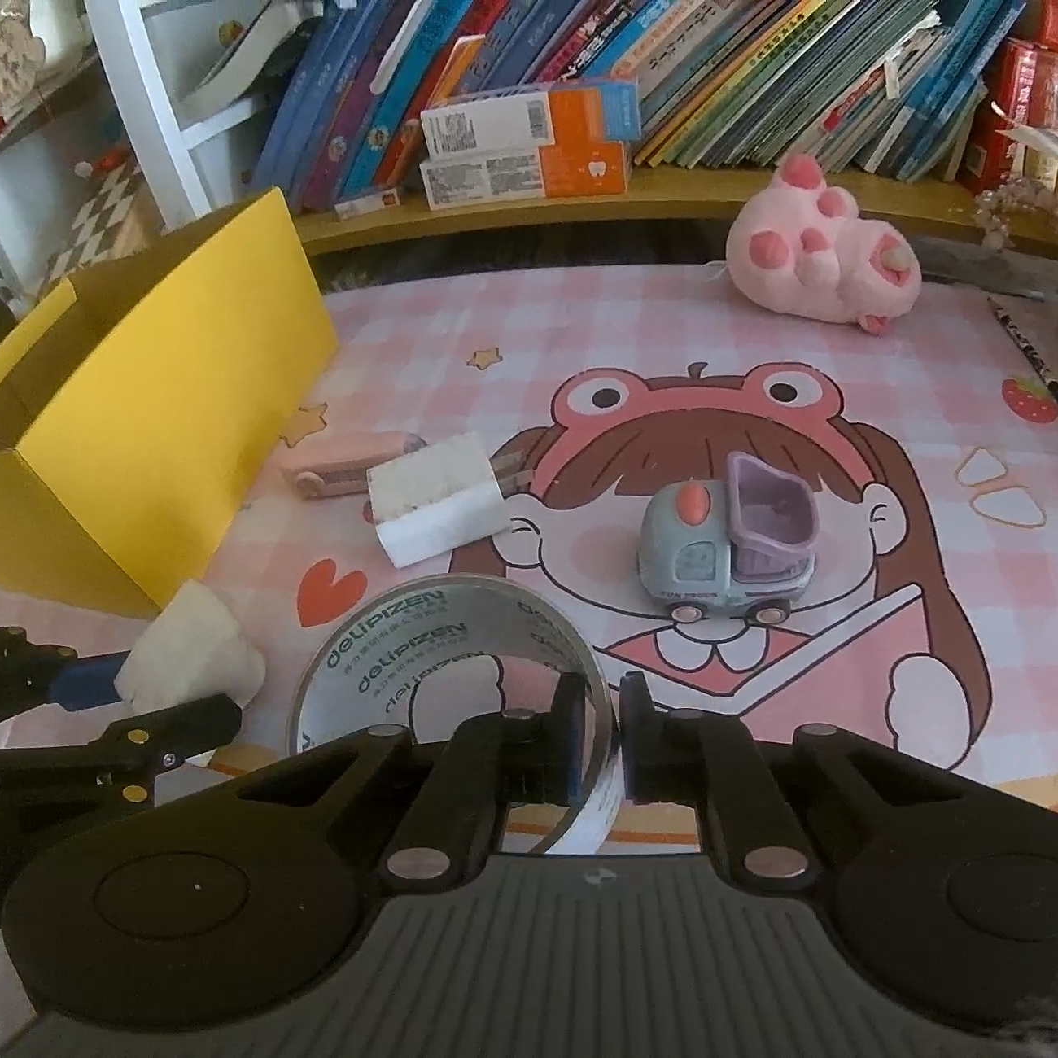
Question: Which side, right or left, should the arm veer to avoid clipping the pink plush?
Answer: Left

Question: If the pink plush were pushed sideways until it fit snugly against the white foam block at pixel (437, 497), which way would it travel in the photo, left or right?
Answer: Left

